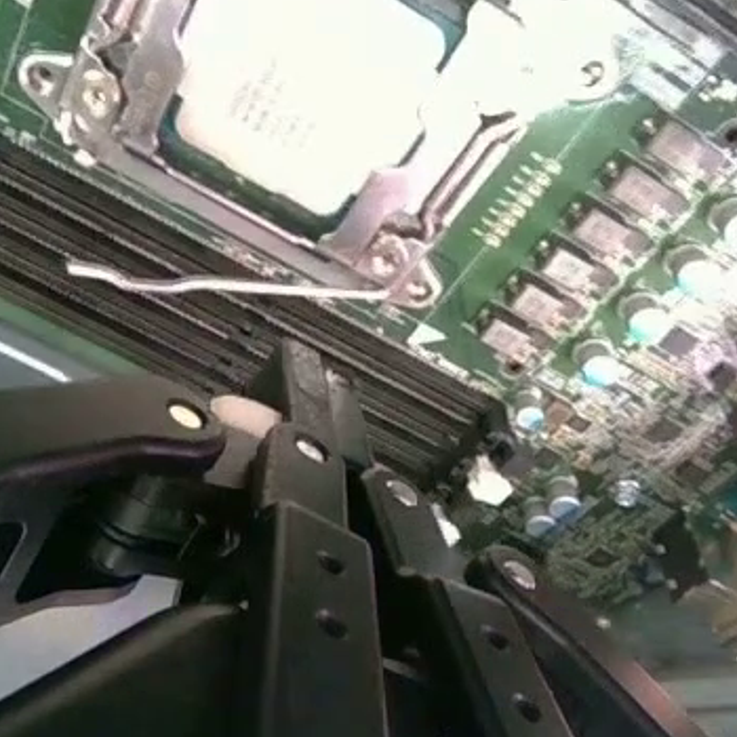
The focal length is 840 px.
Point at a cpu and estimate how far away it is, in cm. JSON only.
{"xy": [300, 72], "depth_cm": 16.0}
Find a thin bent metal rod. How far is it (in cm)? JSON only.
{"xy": [205, 283], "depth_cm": 20.0}
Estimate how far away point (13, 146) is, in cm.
18.4
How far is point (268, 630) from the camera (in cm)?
7.8
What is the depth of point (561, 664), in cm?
10.5
